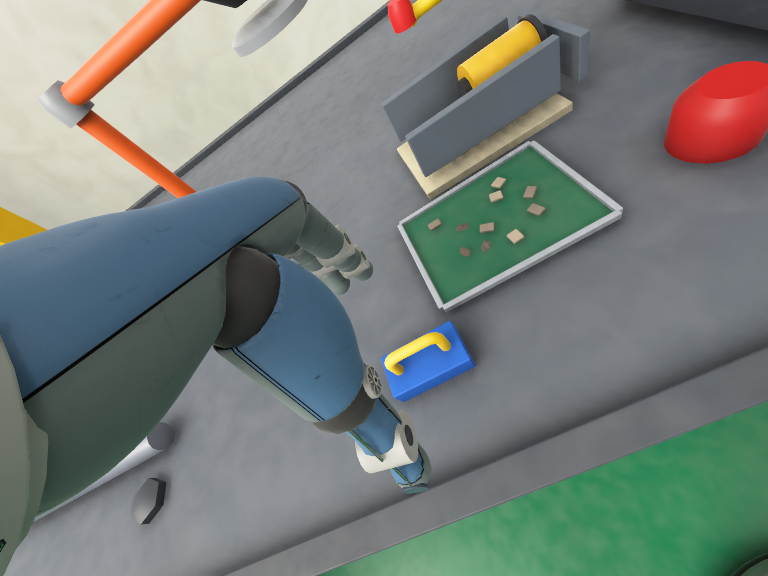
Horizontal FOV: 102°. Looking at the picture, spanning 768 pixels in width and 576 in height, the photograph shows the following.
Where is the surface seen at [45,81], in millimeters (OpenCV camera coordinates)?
(-2848, -1737, 2632)

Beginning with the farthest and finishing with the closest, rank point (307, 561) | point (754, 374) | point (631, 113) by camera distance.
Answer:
point (631, 113) > point (307, 561) > point (754, 374)

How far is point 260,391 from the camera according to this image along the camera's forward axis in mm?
477

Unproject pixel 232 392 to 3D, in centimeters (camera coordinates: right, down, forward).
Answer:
(-24.4, 16.8, 50.3)

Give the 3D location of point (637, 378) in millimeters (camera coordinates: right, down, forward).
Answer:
(225, 80, 278)

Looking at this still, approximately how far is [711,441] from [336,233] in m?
1.189

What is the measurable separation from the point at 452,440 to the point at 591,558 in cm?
91.1

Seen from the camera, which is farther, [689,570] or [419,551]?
[419,551]

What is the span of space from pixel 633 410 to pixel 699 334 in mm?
98

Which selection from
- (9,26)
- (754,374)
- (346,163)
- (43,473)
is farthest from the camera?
(9,26)

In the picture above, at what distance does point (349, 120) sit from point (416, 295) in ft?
1.816

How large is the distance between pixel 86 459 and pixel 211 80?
382.2 centimetres

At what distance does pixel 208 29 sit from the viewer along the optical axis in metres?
2.680

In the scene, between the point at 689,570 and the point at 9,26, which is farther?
the point at 9,26

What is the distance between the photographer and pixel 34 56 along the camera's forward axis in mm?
2510

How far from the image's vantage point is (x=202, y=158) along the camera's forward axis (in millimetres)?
1143

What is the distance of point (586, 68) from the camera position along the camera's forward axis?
1.396ft

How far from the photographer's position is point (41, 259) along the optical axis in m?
0.067

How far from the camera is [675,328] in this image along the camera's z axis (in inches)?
11.12

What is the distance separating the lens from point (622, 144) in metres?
0.395

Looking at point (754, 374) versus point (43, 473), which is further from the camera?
point (754, 374)

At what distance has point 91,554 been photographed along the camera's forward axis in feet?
1.564

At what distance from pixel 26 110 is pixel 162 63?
124.5 cm
